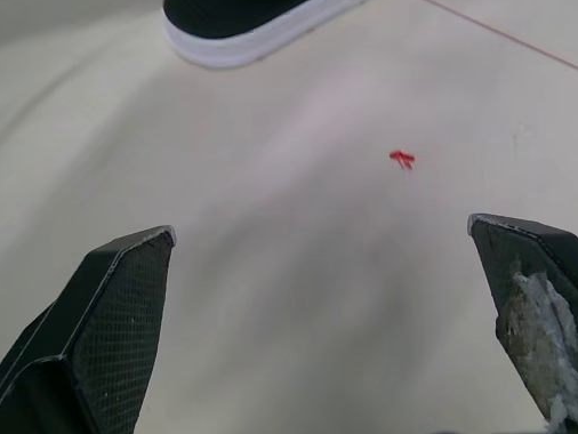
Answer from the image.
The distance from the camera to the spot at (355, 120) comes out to 0.245 meters.
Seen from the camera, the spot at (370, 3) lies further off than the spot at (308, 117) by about 0.054 meters.
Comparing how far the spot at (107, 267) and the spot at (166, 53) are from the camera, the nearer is the spot at (107, 267).
